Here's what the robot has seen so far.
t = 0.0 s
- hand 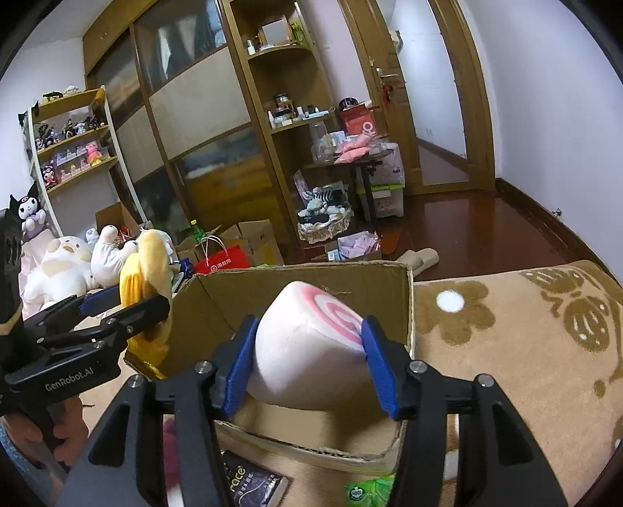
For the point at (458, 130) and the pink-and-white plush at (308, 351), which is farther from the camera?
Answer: point at (458, 130)
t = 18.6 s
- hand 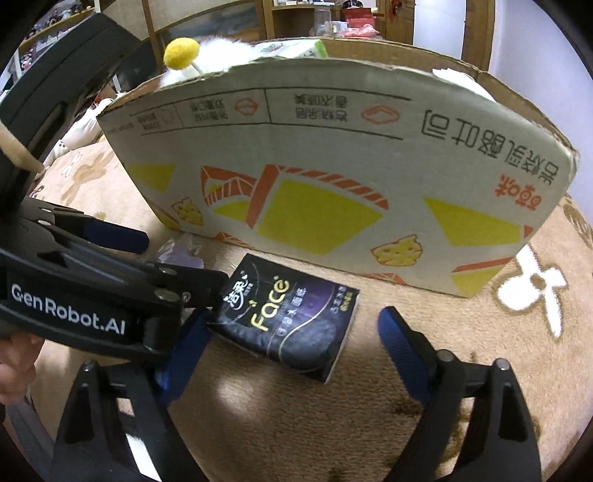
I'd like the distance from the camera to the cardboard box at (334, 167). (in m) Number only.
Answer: 0.07
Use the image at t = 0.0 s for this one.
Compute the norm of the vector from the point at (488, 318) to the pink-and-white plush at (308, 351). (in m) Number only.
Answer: 0.24
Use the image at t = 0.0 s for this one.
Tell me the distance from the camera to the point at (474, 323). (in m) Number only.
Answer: 0.22
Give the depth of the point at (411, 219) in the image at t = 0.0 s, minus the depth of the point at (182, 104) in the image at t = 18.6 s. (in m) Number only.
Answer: 1.36
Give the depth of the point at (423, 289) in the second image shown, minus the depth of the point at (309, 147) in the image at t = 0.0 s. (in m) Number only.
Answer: -1.16
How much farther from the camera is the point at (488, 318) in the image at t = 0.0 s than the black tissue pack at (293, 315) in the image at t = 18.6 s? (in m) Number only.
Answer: 0.12
